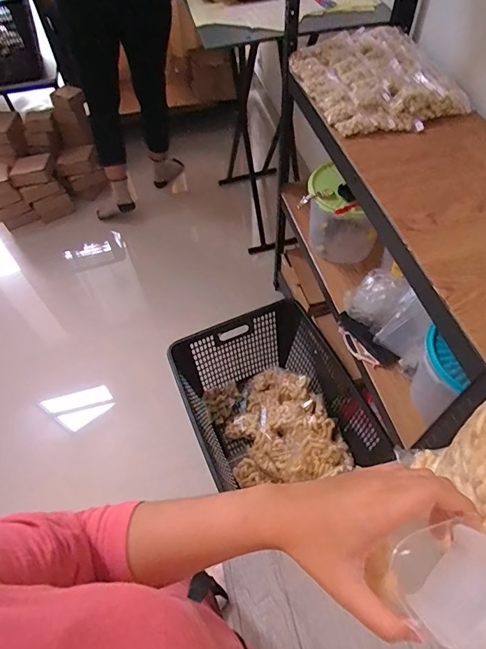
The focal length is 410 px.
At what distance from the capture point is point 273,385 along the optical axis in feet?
4.656

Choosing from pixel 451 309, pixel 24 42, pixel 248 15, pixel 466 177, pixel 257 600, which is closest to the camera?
pixel 257 600

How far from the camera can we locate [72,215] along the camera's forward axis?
2205 mm

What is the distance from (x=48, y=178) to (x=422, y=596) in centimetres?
232.3

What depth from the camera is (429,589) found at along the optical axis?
25.2cm

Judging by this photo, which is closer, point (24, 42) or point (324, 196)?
point (324, 196)

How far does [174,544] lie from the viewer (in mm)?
314

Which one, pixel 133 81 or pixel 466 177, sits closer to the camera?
pixel 466 177

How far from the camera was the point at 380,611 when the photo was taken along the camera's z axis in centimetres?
24.5

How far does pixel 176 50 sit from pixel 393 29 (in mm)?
1427

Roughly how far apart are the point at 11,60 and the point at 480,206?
2.328 meters

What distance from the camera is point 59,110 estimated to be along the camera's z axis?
6.922ft

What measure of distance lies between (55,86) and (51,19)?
314mm

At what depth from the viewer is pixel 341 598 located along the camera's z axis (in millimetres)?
256

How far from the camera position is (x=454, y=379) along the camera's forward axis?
72.9 cm

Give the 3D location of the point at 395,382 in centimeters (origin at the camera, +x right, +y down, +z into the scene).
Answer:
(34.9, 13.4, 94.5)

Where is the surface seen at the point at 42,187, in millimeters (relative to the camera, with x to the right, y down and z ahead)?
(-1007, -686, 2083)

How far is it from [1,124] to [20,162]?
18.5 centimetres

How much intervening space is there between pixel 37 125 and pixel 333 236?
167.3cm

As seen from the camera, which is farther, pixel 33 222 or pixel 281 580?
pixel 33 222

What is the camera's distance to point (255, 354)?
1433 millimetres

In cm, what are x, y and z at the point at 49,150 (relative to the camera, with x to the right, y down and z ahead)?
(-99.3, -88.8, 212.4)

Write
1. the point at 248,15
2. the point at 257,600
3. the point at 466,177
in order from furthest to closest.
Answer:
the point at 248,15 > the point at 466,177 > the point at 257,600
